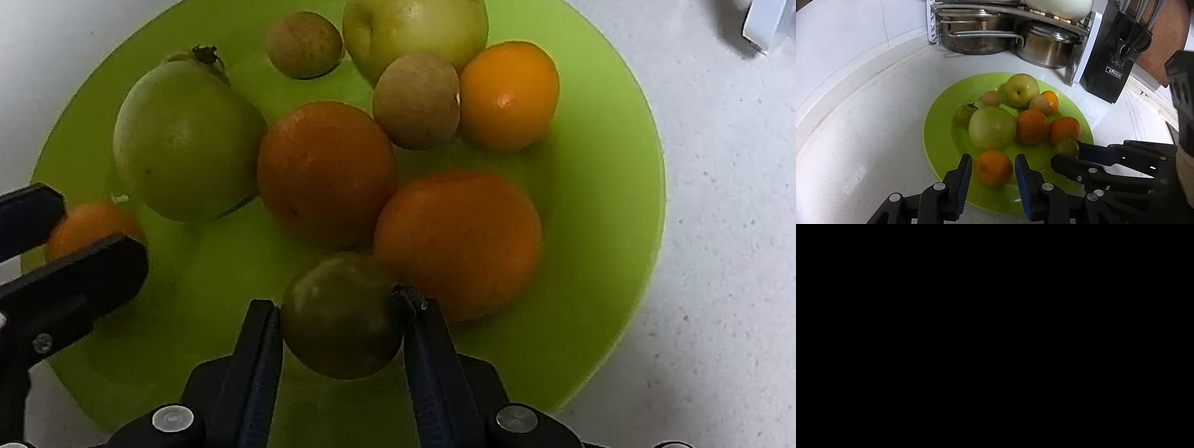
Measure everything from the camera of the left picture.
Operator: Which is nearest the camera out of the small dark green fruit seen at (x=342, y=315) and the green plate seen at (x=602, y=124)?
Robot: small dark green fruit
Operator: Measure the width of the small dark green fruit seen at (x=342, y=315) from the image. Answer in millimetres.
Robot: 25
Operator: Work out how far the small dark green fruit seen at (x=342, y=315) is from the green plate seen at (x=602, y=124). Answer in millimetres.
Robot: 109
